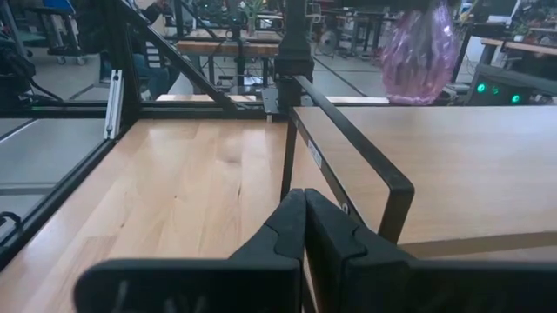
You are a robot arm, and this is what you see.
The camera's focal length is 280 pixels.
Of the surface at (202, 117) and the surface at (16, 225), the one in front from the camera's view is the surface at (16, 225).
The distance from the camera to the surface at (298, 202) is 9 cm.
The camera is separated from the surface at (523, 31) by 298 cm.
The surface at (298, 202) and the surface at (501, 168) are 18 cm apart.
